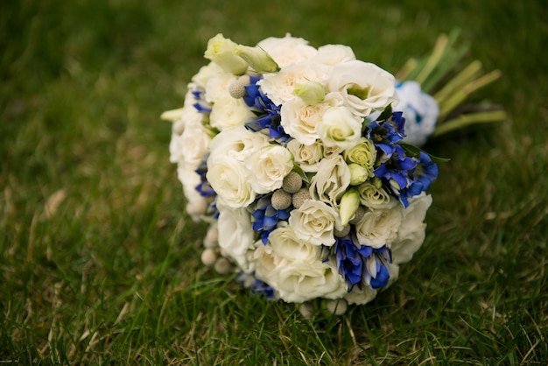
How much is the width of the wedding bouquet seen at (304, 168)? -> approximately 220 millimetres
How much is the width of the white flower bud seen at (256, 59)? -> approximately 16 millimetres
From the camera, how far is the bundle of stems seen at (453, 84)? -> approximately 787 millimetres
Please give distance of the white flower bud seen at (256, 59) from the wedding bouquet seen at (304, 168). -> approximately 89 millimetres
